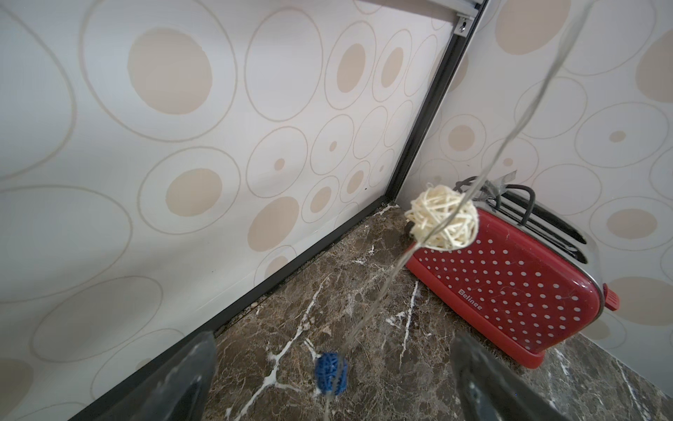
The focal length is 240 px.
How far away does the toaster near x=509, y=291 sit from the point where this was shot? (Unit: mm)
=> approximately 375mm
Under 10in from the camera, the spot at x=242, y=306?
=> nope
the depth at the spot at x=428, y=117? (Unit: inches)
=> approximately 22.9in
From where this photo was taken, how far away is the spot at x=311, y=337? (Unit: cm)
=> approximately 37.6cm
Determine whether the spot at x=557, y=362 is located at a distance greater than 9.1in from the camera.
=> yep
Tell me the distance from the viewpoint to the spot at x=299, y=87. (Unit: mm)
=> approximately 279mm
